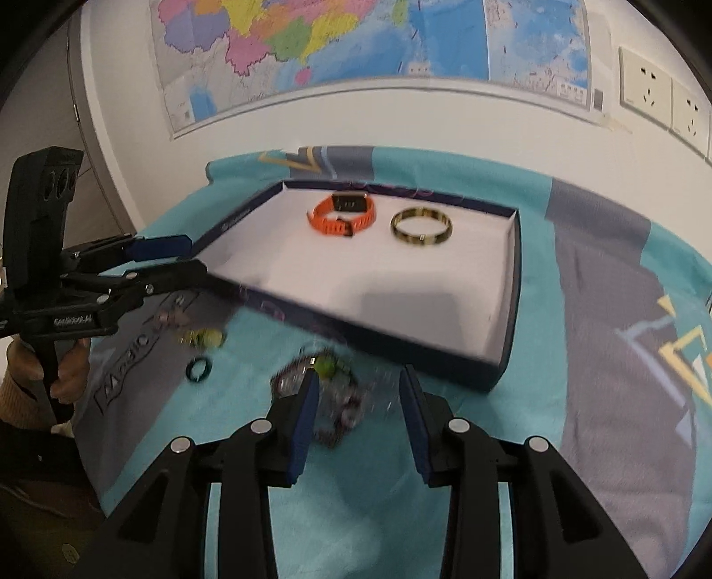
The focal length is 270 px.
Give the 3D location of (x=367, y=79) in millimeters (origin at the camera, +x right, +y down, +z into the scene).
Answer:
(15, -320, 283)

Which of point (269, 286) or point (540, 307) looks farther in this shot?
point (269, 286)

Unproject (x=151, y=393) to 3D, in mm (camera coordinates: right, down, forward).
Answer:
(-166, 68, 166)

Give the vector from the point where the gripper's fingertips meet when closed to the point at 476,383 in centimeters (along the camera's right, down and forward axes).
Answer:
(6.6, 0.6, 0.9)

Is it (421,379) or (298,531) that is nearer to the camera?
(298,531)

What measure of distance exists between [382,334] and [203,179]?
0.728 m

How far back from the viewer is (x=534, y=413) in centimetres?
12.7

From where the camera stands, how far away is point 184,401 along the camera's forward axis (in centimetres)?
16.1

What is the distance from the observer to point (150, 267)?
0.123 metres

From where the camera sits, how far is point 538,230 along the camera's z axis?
24.0 cm

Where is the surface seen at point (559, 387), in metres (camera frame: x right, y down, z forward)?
(0.128, 0.050, 0.133)

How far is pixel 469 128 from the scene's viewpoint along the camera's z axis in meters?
0.278

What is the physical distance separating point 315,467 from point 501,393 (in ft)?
0.374

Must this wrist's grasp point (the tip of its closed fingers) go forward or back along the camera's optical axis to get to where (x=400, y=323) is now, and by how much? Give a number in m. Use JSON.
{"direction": "forward", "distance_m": 0.057}

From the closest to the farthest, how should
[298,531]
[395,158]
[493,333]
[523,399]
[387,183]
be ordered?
[298,531] < [523,399] < [493,333] < [395,158] < [387,183]

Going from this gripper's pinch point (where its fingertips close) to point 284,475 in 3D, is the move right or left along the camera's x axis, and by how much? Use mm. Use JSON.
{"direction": "left", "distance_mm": 21}

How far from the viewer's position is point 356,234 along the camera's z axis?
266mm

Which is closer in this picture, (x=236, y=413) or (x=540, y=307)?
(x=236, y=413)

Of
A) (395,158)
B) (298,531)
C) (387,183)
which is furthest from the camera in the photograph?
(387,183)

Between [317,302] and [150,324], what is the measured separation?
0.590 ft

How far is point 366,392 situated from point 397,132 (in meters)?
0.351

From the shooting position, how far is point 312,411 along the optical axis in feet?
0.322

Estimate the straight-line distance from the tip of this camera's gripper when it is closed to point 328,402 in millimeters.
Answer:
33

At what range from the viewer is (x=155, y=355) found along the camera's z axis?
191 mm

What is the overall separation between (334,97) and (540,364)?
42.7 cm

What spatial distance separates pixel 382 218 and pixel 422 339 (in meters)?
0.159

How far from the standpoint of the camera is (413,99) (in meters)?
0.282
